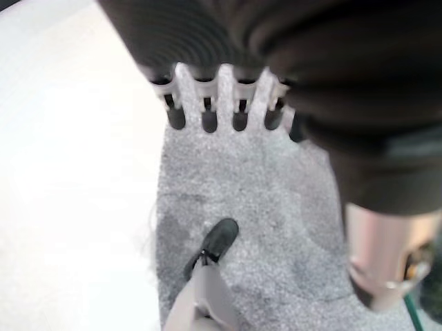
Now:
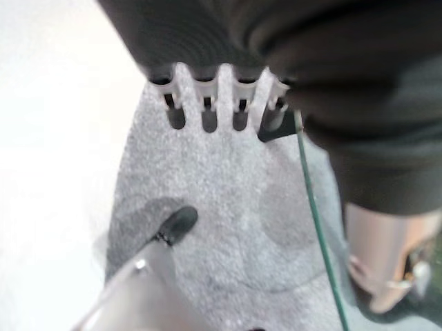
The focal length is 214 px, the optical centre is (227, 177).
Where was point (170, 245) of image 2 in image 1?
[216, 262]
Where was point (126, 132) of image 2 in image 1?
[159, 151]
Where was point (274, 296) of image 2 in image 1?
[329, 305]
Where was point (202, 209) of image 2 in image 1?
[242, 220]
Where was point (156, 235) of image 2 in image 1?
[201, 251]
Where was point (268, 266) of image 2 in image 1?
[318, 273]
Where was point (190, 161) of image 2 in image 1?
[224, 171]
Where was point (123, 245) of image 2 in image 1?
[171, 263]
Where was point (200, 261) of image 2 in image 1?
[247, 273]
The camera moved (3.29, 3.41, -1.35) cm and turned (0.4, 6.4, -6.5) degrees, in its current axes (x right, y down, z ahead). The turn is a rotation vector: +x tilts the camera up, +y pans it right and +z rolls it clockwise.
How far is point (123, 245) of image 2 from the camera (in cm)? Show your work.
Match in image 1: (171, 263)
Lens distortion: small
With the camera's turn undone = (171, 263) rotated by (-0.4, -6.4, 6.5) degrees = (134, 260)
Disparity in y = 260 − 245 = 15 px
Pixels from centre = 260 − 177 = 83 px
Depth = (focal length × move down − pixels from centre × move ahead) ÷ disparity = (214 × 3.41 − 83 × (-1.35)) ÷ 15 = (729.74 − (-112.05)) ÷ 15 = 841.79 ÷ 15 = 56.1 cm
